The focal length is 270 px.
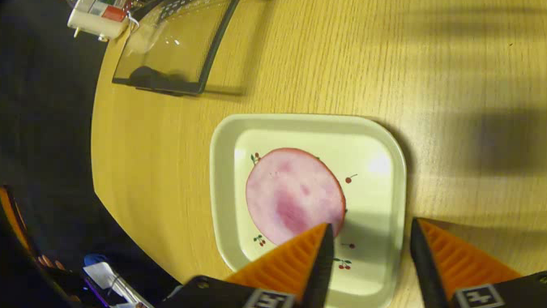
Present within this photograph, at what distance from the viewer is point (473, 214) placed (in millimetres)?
120

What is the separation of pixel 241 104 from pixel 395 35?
0.14 metres

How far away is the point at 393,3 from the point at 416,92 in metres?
0.08

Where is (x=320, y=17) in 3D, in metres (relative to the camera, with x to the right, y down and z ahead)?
(0.030, -0.121, 0.175)

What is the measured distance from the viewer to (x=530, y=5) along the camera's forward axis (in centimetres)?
7.6

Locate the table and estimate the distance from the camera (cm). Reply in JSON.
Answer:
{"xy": [494, 89], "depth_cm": 10.5}

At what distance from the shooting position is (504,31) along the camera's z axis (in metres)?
0.09

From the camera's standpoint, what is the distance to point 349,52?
163mm

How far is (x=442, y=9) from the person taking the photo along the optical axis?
118 mm

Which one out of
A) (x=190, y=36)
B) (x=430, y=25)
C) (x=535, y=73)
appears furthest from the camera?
(x=190, y=36)

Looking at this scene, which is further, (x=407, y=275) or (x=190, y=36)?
(x=190, y=36)

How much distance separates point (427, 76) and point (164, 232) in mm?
418

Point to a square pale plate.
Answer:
(382,145)

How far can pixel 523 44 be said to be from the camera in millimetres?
87

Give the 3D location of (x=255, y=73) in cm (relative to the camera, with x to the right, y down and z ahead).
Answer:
(-1.9, -7.8, 21.8)

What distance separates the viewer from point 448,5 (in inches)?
4.51

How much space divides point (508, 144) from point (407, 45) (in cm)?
9.9

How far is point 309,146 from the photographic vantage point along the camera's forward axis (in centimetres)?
18.1

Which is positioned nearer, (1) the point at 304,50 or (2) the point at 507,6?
(2) the point at 507,6
